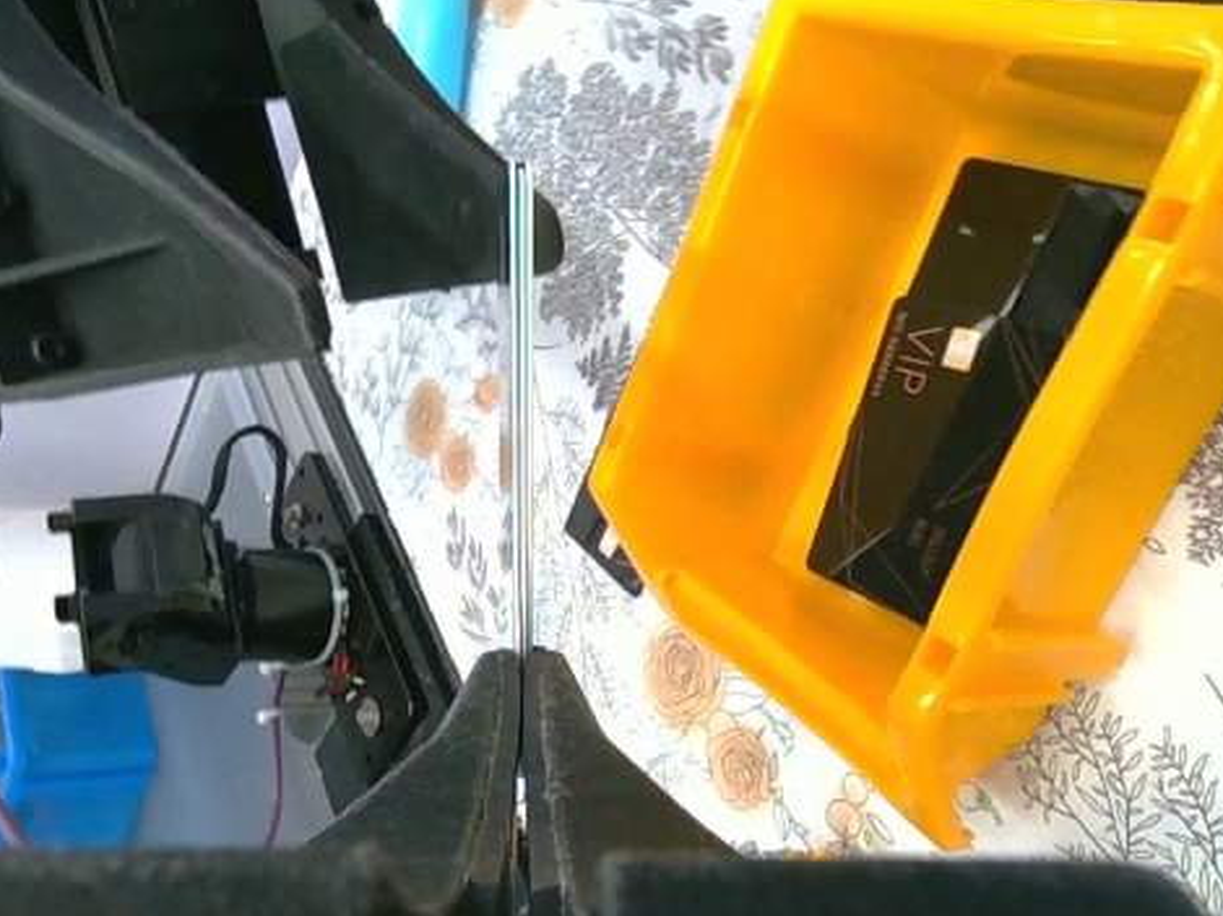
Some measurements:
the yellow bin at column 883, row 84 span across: 13 centimetres.
